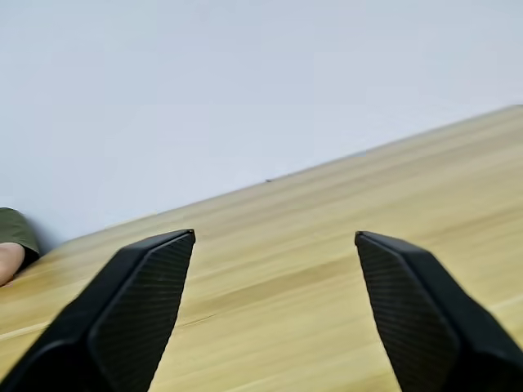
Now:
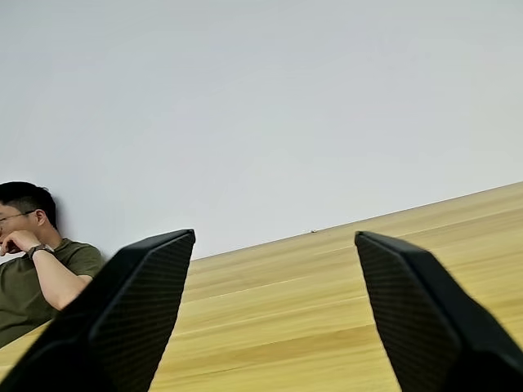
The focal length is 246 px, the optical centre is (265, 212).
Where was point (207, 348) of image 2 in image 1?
hidden
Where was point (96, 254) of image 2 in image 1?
[18, 217]
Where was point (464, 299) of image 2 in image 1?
on the gripper
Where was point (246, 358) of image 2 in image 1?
[220, 306]
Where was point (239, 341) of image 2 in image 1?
[209, 291]
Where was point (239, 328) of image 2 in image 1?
[207, 279]
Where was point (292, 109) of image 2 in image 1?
[241, 40]
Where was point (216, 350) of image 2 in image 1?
[187, 303]
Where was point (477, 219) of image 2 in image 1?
[415, 160]
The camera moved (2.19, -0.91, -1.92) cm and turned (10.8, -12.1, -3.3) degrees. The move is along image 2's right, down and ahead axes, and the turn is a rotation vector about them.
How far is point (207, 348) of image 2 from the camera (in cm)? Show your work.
Match in image 1: hidden, so can't triangulate
Estimated depth ≈ 33.5 cm
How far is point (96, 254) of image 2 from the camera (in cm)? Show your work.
Match in image 1: (18, 217)
Lens distortion: small
Without the rotation = (18, 217) rotated by (-10.8, 12.1, 3.3) degrees = (101, 249)
Parallax in x = 101 - 96 = 5 px, too small to triangulate
Estimated depth ≈ 81.8 cm
